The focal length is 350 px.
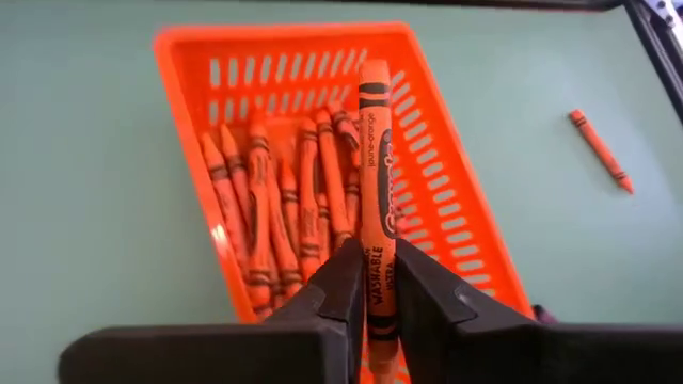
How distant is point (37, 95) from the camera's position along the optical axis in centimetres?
14.5

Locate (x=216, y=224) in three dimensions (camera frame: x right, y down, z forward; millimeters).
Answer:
(-43, 10, 115)

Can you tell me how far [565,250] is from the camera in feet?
0.97

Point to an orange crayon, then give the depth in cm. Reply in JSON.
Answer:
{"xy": [376, 160], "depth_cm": 8.8}

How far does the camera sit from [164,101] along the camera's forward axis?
17.0 centimetres

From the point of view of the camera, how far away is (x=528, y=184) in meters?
0.30

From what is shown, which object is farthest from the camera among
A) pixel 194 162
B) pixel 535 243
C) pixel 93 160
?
pixel 535 243

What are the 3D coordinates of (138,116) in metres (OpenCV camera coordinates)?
(-0.097, -0.037, 0.162)

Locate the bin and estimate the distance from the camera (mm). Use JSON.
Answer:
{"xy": [448, 182], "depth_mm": 172}

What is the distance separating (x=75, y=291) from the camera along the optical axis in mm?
133

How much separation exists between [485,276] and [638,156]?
1.263ft

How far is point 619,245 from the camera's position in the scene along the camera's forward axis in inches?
13.34

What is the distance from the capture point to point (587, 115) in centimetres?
38.1

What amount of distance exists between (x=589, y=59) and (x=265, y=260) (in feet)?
1.55

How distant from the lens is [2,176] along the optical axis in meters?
0.13

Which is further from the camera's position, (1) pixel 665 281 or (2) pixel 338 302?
(1) pixel 665 281

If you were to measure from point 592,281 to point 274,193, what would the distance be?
29.8 centimetres

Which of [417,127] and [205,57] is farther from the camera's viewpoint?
[417,127]

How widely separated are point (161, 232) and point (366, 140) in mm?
113
